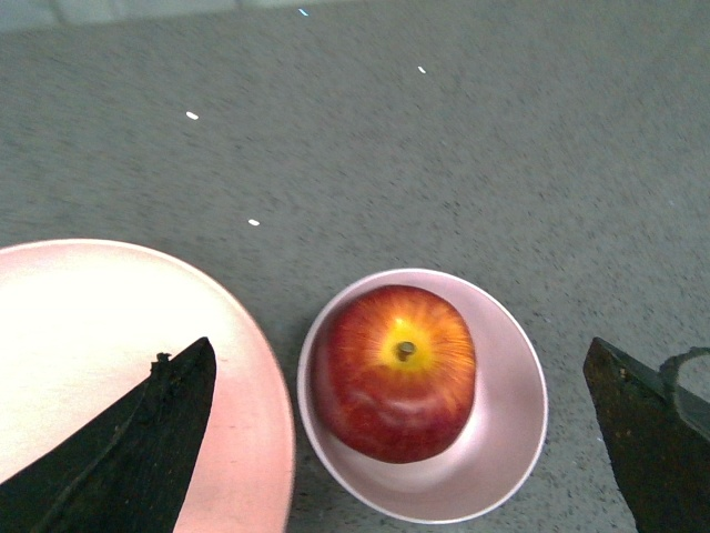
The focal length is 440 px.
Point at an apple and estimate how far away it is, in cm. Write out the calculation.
Pixel: (394, 373)
Opposite edges: (393, 285), (393, 462)
Apparent size = 462 − 285 = 177 px
Real size ≈ 7.7 cm
Depth = focal length × real size / apparent size = 440 × 7.7 / 177 = 19.1 cm
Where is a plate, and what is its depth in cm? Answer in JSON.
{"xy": [89, 333], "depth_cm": 23.7}
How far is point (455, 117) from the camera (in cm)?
37.4
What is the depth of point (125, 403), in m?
0.08
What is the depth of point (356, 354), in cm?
18.6
